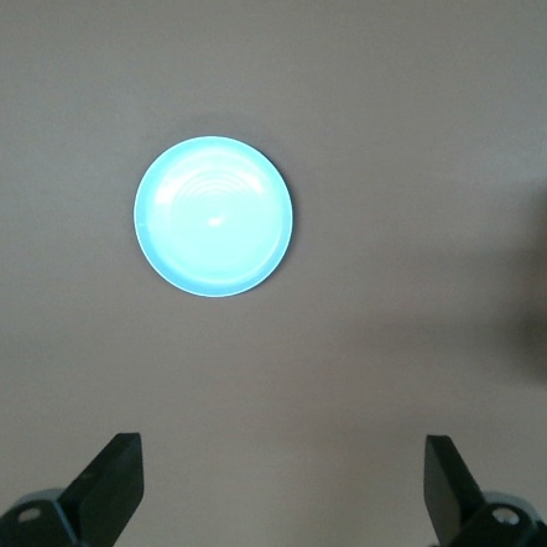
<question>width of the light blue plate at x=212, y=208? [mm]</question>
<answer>About 187 millimeters, judging by the image.</answer>
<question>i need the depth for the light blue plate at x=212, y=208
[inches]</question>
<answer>It's about 22.5 inches away.</answer>
